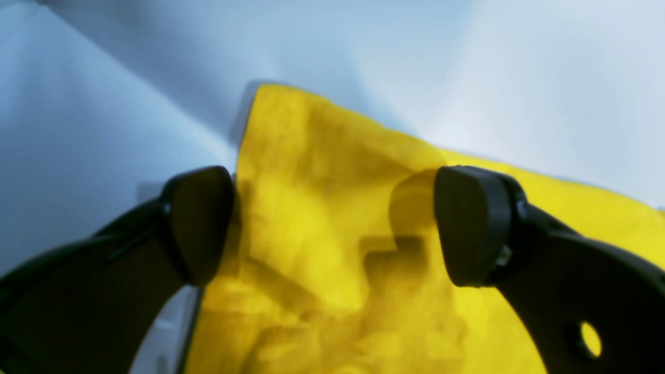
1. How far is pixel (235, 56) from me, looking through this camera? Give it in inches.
5.0 in
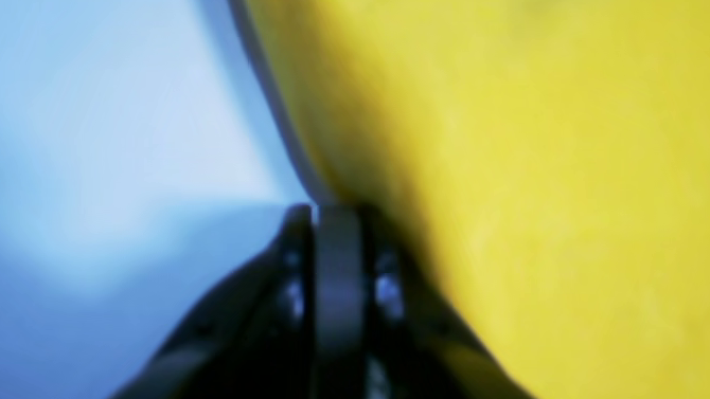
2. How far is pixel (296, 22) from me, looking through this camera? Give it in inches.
4.6 in
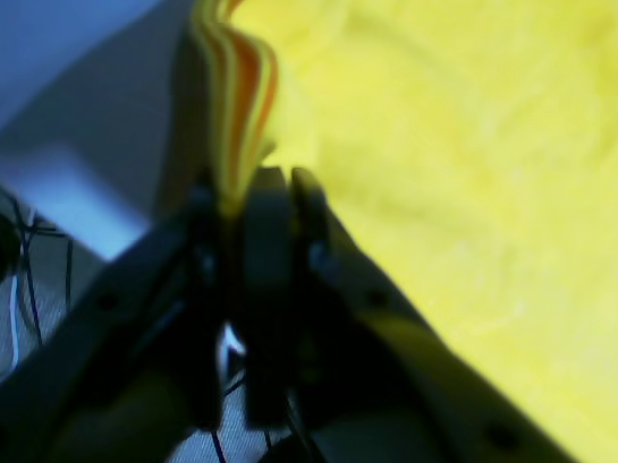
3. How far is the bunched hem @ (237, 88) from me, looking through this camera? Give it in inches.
4.9 in
